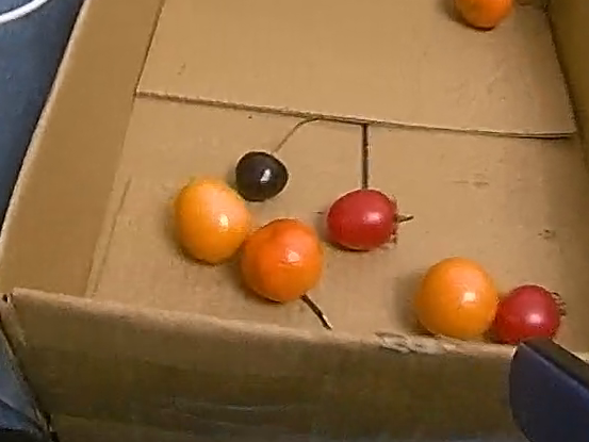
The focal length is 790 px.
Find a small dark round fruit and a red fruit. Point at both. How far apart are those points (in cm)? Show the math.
Small dark round fruit: pixel (258, 174), depth ≈ 40.4 cm
Red fruit: pixel (364, 216), depth ≈ 38.0 cm
Gap in the image plane ≈ 5.5 cm
Depth gap = 40.4 - 38.0 = 2.4 cm
Total distance = √(gap in the image plane² + depth gap²) = √(5.5² + 2.4²) = 6.0 cm
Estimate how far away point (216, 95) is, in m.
0.463
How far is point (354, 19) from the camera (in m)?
0.514
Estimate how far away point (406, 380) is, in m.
0.258
